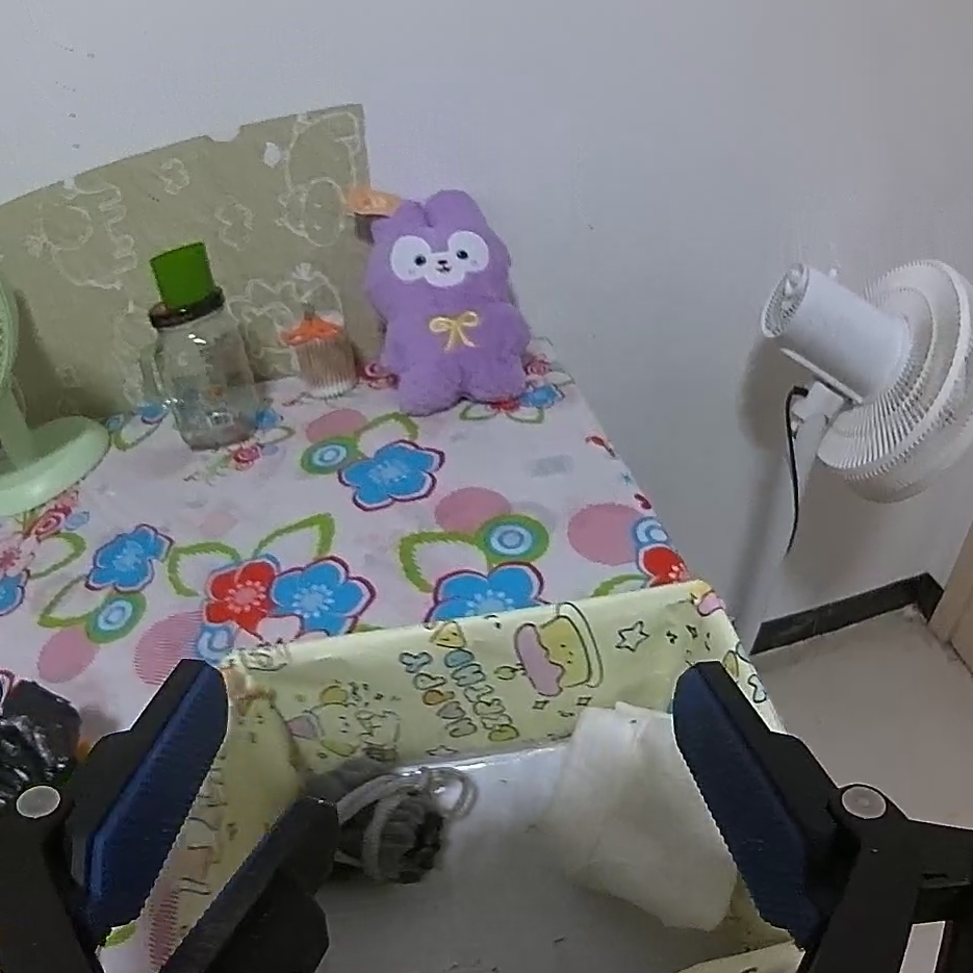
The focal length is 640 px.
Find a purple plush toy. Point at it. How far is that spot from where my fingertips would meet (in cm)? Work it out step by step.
Where the fingertips would meet: pixel (454, 673), depth ≈ 12.9 cm
Purple plush toy: pixel (456, 335), depth ≈ 55.1 cm
Ahead = object depth - fingertip depth = 55.1 - 12.9 = 42.2 cm
Right of the fingertips ≈ 0.5 cm
Down from the fingertips ≈ -17.8 cm
Straight-line distance = √(ahead² + right² + down²) = √(42.2² + 0.5² + (-17.8)²) = 45.8 cm
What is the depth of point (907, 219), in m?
0.650
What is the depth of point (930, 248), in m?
0.674
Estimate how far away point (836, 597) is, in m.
1.106
